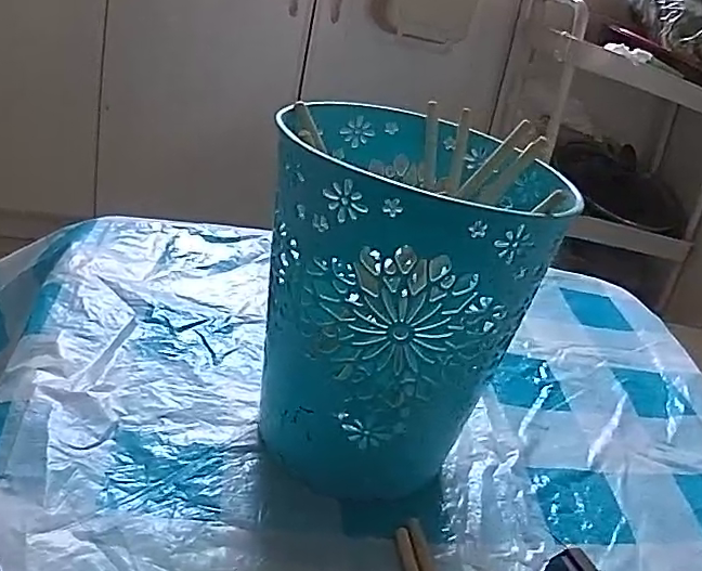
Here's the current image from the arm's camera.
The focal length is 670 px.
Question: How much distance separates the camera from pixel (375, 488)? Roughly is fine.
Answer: 321 mm

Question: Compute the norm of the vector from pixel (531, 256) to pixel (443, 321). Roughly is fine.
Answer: 45 mm

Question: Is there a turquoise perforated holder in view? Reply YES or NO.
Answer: YES

